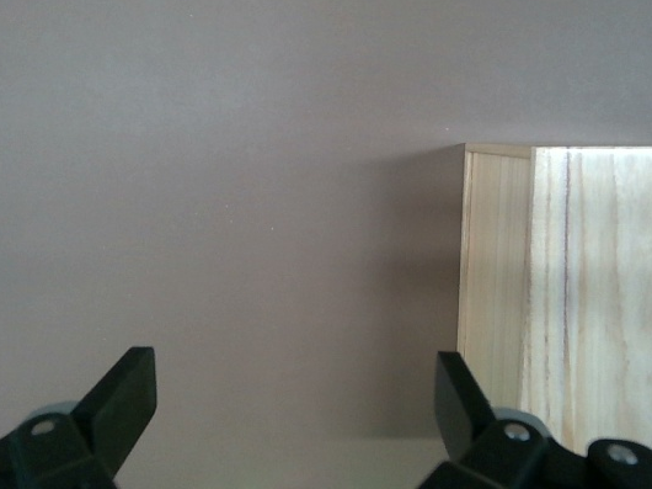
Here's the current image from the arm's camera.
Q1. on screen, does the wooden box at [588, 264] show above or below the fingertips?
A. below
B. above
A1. B.

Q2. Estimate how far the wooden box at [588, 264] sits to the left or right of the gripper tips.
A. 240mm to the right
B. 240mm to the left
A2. A.

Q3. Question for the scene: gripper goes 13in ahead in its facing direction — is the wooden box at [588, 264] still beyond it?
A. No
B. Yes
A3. A.

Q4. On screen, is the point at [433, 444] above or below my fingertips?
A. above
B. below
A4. B.

